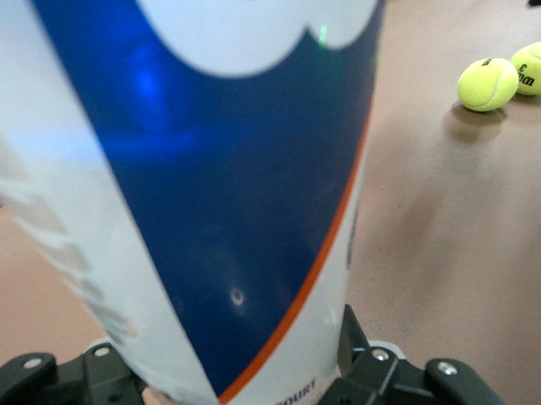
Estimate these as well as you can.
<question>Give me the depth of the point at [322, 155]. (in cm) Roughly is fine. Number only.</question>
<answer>7</answer>
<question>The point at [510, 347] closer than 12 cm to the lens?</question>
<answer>no</answer>
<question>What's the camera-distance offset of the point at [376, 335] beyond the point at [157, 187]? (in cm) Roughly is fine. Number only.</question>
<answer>17</answer>
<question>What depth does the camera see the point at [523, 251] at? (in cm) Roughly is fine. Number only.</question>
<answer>28</answer>
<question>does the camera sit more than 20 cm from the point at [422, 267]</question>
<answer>yes</answer>
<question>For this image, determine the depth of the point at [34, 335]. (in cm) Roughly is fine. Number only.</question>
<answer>25</answer>
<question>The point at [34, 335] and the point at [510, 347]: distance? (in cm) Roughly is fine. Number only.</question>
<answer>34</answer>
